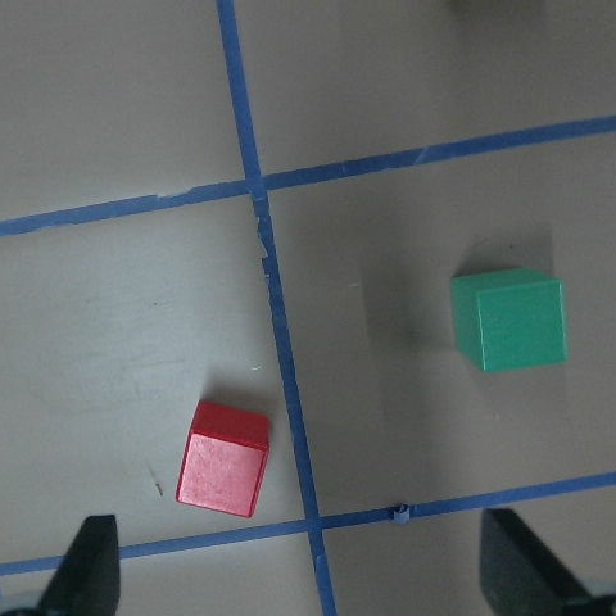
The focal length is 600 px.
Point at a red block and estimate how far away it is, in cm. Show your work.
Position in the image: (226, 448)
Endpoints: (214, 508), (236, 409)
Span in pixels = √((236 − 214)² + (508 − 409)²) = 101 px
True span ≈ 6.4 cm
Depth = focal length × true span ÷ span in pixels = 600 × 6.4 ÷ 101 = 38.0 cm
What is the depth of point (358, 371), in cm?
39.8
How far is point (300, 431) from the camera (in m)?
0.408
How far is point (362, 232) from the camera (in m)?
0.378
